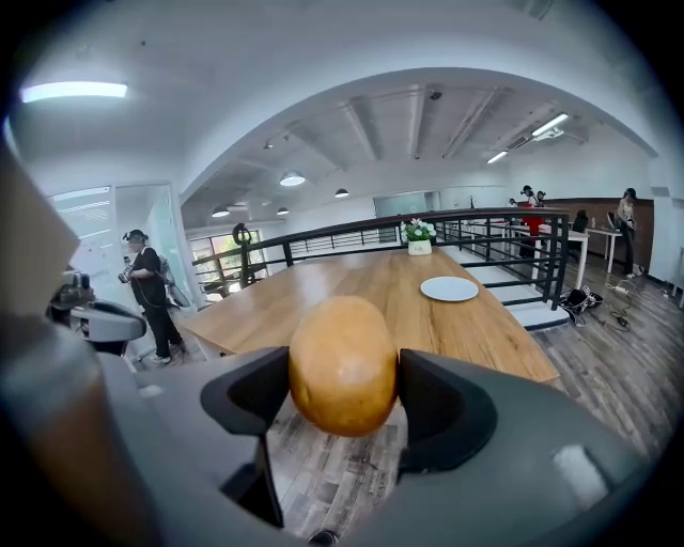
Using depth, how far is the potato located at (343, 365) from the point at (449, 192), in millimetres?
Best guess: 7075 mm.

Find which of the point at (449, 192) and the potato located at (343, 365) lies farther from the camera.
My answer is the point at (449, 192).

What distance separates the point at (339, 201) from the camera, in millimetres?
Around 6710 mm.

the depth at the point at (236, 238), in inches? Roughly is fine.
I'd estimate 46 in.

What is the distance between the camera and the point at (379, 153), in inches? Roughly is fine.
206 in.

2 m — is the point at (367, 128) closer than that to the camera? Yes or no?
no

